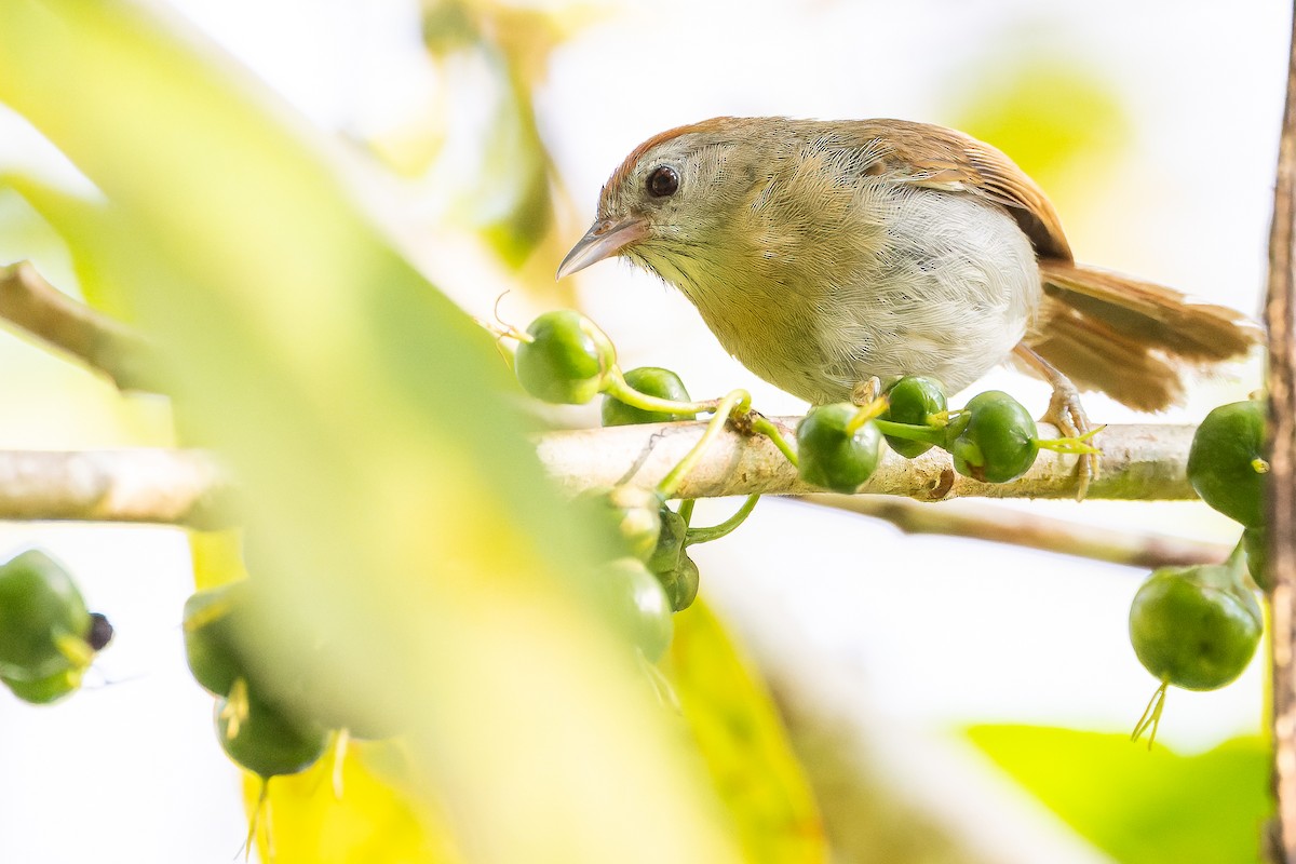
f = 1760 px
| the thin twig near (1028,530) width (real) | 0.5 centimeters |
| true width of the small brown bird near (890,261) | 5.4 centimeters |
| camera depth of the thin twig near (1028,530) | 29.7 centimeters |
